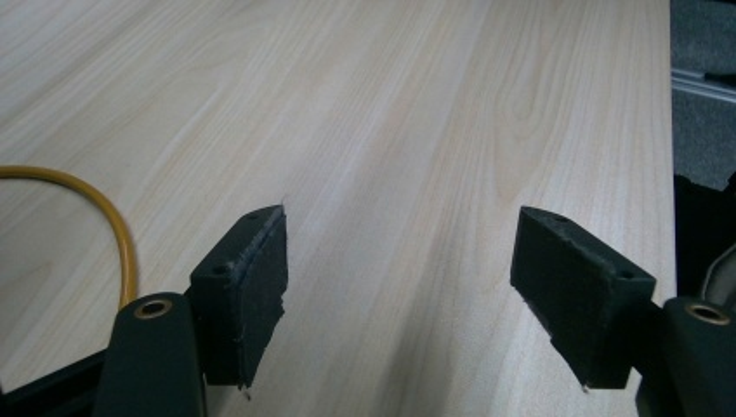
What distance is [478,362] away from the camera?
0.132m

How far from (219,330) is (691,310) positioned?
0.083m

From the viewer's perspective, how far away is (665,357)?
61 millimetres

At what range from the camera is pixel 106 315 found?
0.467ft

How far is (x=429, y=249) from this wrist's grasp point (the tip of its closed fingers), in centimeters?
4.5

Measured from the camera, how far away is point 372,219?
0.532 feet

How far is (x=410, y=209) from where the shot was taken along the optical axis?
0.164m

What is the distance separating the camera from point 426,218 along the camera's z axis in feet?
0.532

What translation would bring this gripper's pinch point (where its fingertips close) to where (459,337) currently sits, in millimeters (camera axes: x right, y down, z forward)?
(23, 39, 23)

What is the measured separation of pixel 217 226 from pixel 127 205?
0.045m

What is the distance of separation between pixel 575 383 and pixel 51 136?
25.9 centimetres

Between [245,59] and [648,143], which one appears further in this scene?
[245,59]

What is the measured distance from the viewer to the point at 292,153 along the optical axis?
0.594 ft

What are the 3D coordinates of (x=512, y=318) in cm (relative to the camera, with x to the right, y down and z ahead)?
(5.4, 4.1, 14.0)

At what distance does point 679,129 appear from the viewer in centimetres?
107.0

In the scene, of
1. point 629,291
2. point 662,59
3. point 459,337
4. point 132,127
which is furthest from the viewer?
point 662,59

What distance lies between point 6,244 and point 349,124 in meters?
0.158

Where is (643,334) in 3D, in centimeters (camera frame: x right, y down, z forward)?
(5.0, 2.3, 6.8)

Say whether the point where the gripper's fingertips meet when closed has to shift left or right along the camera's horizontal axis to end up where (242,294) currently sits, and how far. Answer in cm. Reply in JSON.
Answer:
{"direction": "left", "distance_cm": 3.3}

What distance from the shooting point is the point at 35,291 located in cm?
14.8

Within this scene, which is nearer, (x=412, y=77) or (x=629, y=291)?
(x=629, y=291)

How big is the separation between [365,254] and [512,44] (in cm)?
15.8

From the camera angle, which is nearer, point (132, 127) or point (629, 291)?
point (629, 291)

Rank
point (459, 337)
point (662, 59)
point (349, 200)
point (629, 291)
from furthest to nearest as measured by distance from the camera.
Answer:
point (662, 59) → point (349, 200) → point (459, 337) → point (629, 291)

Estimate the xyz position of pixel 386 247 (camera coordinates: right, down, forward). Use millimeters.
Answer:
(7, 16, 155)

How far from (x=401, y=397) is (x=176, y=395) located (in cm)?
9.4

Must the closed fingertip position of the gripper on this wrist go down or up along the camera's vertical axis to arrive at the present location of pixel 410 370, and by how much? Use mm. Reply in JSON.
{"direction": "down", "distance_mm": 49}
